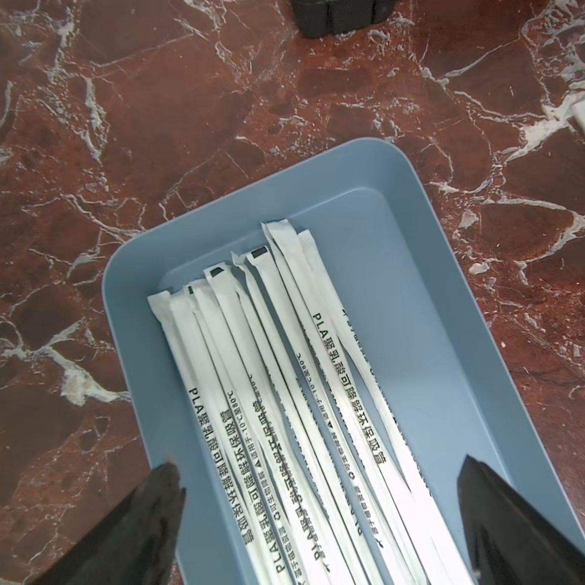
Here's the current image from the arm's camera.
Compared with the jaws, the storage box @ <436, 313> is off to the right.
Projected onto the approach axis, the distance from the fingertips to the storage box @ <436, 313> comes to 0.117 m.
